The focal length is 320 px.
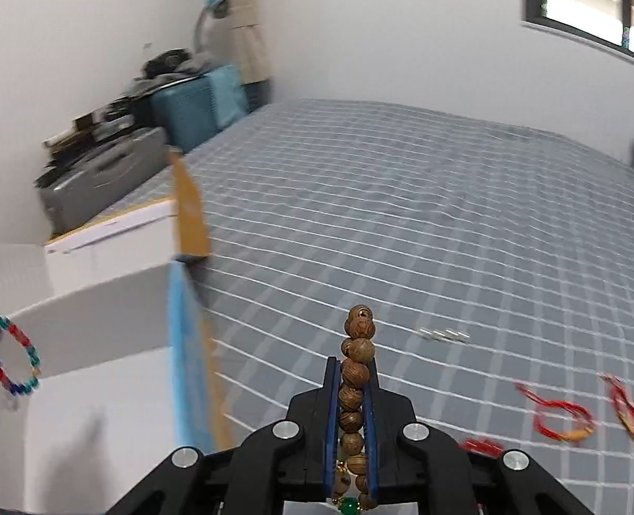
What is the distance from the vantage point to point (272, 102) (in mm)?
1302

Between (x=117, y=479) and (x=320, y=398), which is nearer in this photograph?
(x=320, y=398)

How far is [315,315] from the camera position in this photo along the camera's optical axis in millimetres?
398

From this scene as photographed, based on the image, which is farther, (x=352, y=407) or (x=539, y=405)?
(x=539, y=405)

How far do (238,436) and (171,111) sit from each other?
1.036 meters

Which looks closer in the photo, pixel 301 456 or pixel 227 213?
pixel 301 456

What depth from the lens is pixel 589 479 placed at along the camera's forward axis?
17.0 centimetres

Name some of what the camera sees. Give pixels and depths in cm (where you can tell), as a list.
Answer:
- grey checked sheet (450, 210): 59.3 cm
- box (99, 304): 30.3 cm
- brown wooden bead bracelet (356, 367)

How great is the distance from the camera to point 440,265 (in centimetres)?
46.3

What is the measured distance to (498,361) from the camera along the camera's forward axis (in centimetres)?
31.1

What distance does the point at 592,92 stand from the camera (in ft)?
2.126

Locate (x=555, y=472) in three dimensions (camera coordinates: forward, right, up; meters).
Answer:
(0.190, 0.222, -0.201)

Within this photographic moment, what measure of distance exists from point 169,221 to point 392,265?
37.9cm

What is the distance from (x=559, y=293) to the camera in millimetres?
390

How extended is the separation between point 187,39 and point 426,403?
1524 millimetres

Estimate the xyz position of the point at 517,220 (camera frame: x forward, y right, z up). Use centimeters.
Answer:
(55.6, 39.8, 8.3)

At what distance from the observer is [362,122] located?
0.974 m

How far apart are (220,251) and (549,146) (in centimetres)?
96.1
